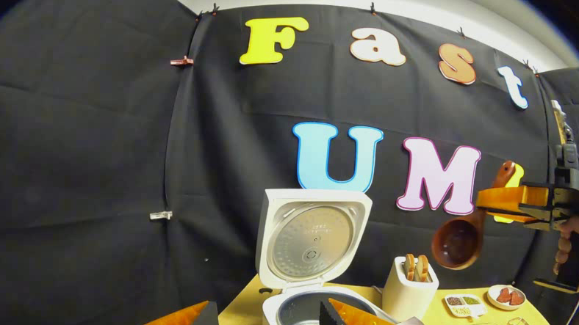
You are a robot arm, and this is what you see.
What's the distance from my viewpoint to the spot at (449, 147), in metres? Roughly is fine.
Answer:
Depth: 0.76 metres.
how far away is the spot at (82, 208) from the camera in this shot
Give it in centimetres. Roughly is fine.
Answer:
Roughly 49 centimetres.
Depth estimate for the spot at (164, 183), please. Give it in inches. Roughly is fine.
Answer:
It's roughly 34 inches from the lens.
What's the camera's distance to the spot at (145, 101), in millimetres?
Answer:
Estimated at 757 millimetres.
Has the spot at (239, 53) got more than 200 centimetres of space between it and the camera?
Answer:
no
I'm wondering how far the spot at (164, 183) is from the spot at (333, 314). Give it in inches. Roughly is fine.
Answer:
Roughly 37 inches.
